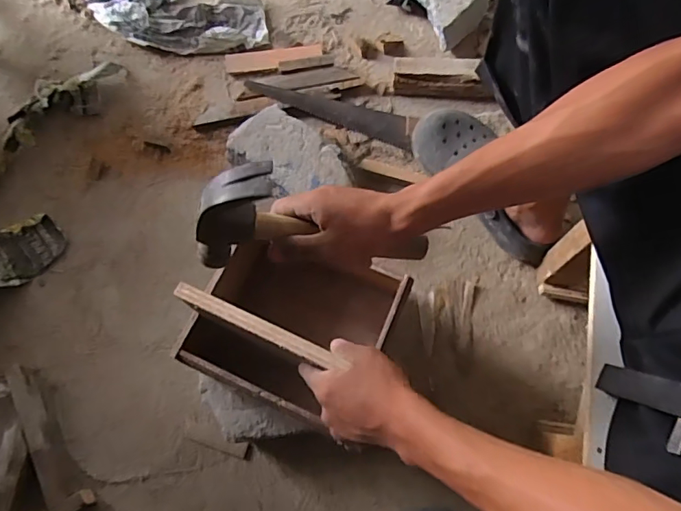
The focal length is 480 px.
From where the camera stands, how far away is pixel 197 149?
2.749ft

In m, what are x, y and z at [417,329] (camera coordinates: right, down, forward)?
(0.116, 0.110, 0.717)

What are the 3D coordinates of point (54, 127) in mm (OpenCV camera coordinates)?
(-493, -222, 865)

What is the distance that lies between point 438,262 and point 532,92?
302 mm

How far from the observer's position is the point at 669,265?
388mm

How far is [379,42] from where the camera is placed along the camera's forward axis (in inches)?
33.62

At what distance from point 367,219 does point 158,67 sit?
692 millimetres

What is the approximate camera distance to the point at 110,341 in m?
0.747

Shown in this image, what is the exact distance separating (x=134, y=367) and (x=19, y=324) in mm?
201

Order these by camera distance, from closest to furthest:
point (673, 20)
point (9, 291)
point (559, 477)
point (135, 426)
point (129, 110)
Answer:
point (559, 477) < point (673, 20) < point (135, 426) < point (9, 291) < point (129, 110)

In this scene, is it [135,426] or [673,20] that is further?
[135,426]

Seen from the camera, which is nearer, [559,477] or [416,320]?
[559,477]

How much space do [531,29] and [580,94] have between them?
149mm

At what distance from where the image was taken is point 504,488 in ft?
1.052

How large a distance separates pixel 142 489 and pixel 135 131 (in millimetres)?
565

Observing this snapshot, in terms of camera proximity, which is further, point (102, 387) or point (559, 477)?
point (102, 387)

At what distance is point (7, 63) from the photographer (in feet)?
3.078

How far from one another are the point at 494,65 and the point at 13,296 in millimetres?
781

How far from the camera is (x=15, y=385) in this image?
0.704 metres

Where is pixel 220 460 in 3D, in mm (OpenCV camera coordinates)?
(-162, 279, 677)

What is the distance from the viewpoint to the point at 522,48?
503 mm

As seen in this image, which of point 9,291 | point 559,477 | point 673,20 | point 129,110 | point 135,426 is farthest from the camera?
point 129,110

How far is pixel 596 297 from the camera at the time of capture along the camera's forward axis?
0.489 m
